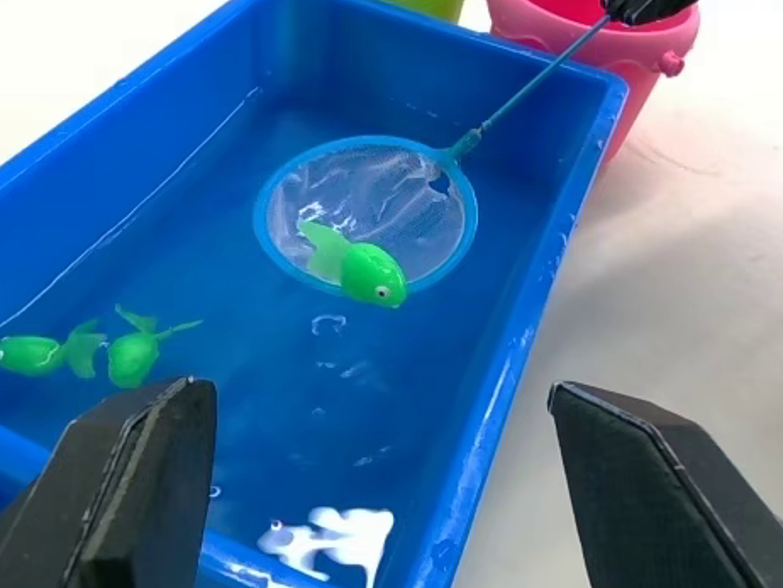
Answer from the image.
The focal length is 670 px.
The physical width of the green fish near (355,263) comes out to 0.016 m.
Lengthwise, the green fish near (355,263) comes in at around 0.037 m.
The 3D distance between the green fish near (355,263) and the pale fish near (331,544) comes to 0.089 m.
